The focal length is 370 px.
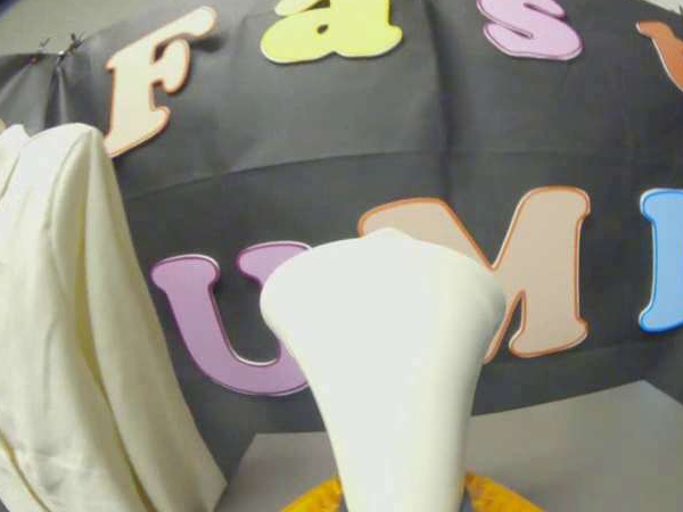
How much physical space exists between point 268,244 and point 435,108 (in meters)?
0.335

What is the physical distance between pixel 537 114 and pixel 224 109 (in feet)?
1.594

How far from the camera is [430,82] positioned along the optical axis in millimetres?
488

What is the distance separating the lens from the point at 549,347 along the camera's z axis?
0.494 meters

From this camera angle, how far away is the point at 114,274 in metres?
0.231

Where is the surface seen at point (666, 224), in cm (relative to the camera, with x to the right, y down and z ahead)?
(53.1, -9.1, 43.6)

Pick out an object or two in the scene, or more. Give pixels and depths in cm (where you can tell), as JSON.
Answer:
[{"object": "cream-white garment steamer", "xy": [389, 394]}, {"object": "grey table", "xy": [653, 451], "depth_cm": 23.3}, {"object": "cream shirt", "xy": [50, 371]}]

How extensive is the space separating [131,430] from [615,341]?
675 mm

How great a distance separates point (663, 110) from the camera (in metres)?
0.417

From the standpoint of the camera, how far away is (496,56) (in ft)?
1.527

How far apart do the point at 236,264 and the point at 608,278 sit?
587 mm

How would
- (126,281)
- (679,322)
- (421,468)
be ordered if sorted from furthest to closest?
1. (679,322)
2. (126,281)
3. (421,468)

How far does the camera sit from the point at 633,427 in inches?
11.55

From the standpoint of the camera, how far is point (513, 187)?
1.577 feet

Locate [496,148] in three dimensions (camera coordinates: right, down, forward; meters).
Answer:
(0.214, -0.188, 0.480)

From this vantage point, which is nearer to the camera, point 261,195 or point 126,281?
point 126,281

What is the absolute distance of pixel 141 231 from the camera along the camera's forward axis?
1.899 feet

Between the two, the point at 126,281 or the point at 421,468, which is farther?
the point at 126,281
